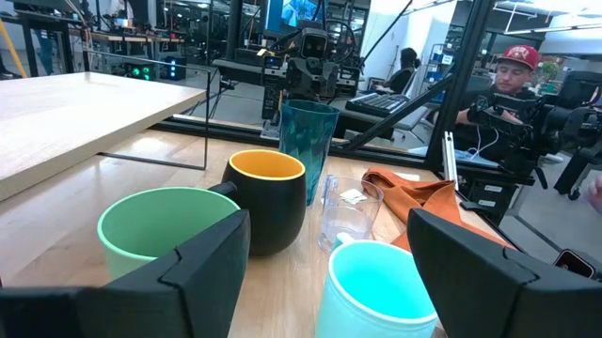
**Question:** i need the depth for point (124,16)
Round it.
**Answer:** The depth is 152 in.

**Question:** i need the depth for point (285,290)
Round it.
**Answer:** The depth is 12 in.

**Question:** i need the depth for point (146,182)
Round it.
**Answer:** The depth is 19 in.

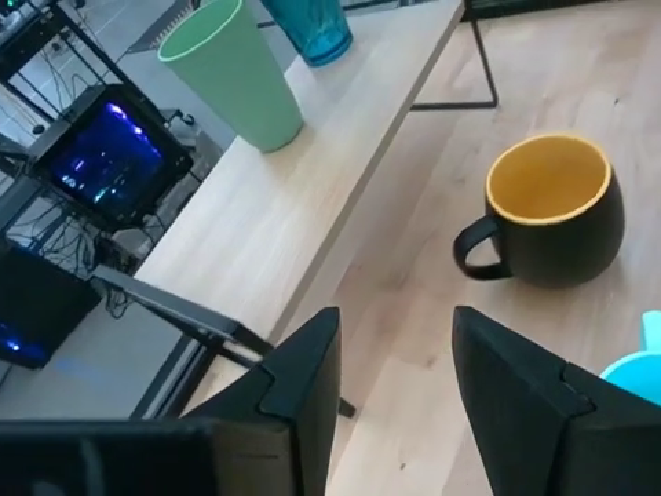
**Question:** i need the depth for point (77,131)
Round it.
**Answer:** The depth is 82 in.

**Question:** i need the depth for point (14,327)
Round it.
**Answer:** The depth is 85 in.

**Question:** i need the depth for point (62,270)
Round it.
**Answer:** The depth is 89 in.

